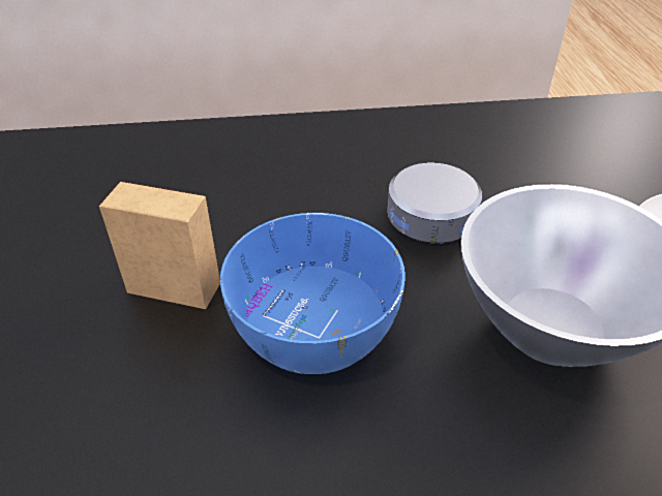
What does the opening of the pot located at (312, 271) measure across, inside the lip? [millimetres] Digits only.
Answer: 132
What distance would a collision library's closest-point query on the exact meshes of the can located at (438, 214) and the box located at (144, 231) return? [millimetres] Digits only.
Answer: 167
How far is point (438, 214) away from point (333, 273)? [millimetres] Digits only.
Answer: 105
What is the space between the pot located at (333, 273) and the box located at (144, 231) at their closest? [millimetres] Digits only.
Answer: 21
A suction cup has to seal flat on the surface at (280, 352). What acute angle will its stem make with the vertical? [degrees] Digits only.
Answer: 82
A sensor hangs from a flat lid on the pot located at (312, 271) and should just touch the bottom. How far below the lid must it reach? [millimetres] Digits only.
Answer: 48
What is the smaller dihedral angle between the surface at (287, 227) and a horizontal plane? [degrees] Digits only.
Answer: 85
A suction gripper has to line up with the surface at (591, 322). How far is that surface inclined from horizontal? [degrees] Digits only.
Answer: 0
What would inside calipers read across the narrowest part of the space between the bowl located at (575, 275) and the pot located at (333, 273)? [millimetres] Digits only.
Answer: 43
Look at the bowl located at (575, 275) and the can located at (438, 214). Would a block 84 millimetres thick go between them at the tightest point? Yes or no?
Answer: no
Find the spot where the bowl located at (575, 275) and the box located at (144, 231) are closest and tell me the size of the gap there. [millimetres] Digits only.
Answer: 191
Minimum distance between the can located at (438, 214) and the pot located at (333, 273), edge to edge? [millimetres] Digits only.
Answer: 61
